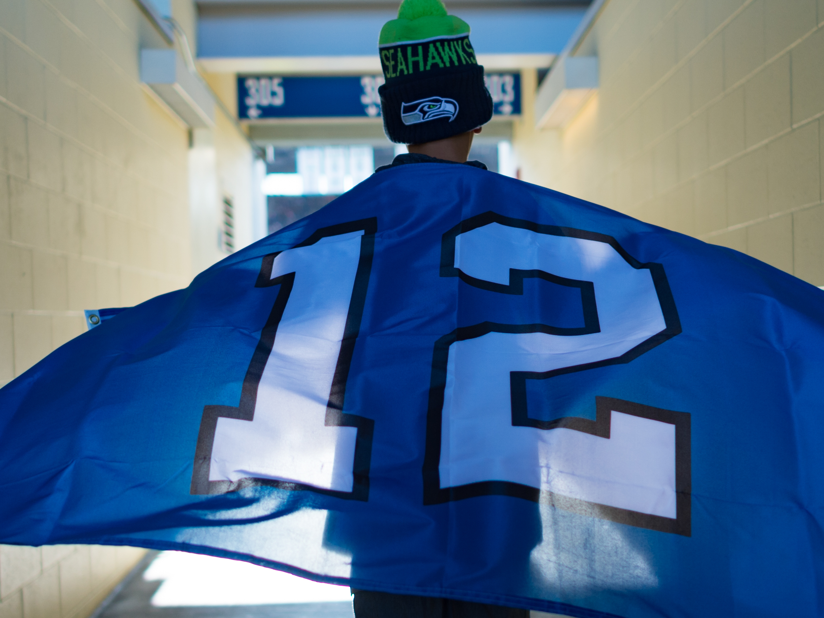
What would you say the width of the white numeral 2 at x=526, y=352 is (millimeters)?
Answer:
~373 mm
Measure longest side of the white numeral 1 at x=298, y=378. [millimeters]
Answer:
~395 mm
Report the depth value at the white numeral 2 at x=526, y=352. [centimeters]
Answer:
~143.8 cm
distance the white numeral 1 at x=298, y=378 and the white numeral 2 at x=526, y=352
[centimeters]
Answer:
~33.8 cm
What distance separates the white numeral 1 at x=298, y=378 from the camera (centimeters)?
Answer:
~143.3 cm
